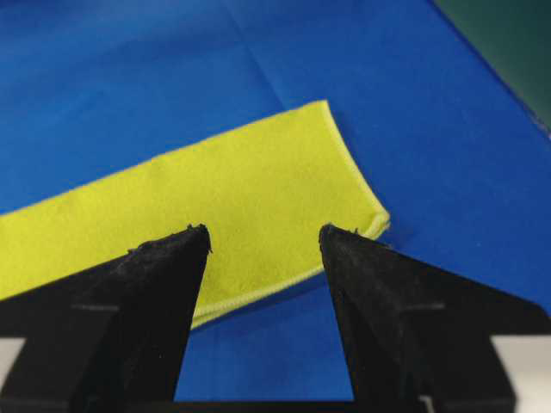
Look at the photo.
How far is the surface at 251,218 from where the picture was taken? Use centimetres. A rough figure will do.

about 39 cm

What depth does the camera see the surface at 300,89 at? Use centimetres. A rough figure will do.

about 48 cm

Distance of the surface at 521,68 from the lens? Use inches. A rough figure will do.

about 19 in

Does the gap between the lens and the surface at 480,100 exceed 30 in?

no

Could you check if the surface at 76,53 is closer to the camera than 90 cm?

yes

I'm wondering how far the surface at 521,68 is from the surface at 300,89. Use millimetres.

about 188 mm

